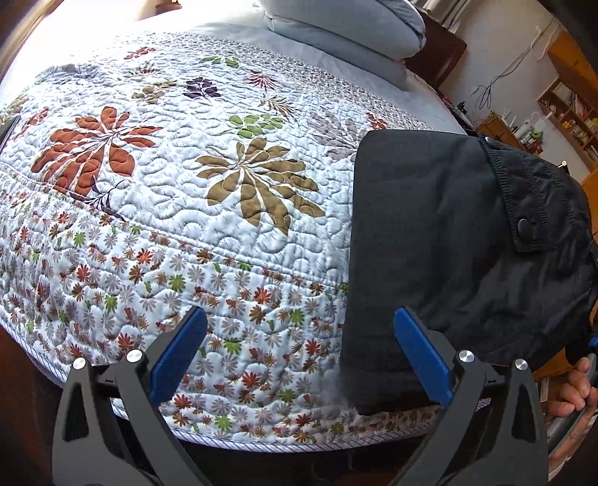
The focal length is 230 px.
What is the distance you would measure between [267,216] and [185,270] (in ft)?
0.289

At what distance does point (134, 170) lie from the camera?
172mm

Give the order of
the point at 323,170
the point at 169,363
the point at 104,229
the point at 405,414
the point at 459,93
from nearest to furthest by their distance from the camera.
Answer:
1. the point at 169,363
2. the point at 104,229
3. the point at 405,414
4. the point at 323,170
5. the point at 459,93

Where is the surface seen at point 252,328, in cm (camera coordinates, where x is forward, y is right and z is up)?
(15.6, -3.5, -6.0)

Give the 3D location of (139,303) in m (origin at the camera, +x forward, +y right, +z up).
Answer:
(0.131, -0.115, -0.042)

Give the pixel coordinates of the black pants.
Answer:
[441, 243]

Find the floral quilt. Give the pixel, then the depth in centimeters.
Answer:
[186, 209], 17.9 centimeters

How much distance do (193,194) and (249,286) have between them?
9.8 cm

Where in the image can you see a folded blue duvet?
(347, 29)

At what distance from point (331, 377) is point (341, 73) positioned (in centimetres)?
81.7

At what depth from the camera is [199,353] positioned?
5.29 inches

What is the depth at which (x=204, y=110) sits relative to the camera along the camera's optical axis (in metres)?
0.254

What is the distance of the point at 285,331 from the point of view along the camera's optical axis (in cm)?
16.8

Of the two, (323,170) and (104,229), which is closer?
(104,229)

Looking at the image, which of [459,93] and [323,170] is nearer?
[323,170]

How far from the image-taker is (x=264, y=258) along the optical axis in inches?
7.38

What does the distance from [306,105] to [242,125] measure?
7.56 inches

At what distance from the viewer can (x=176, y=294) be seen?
14.6 centimetres

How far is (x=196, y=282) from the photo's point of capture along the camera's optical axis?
0.156 meters

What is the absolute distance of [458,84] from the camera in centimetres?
129.5
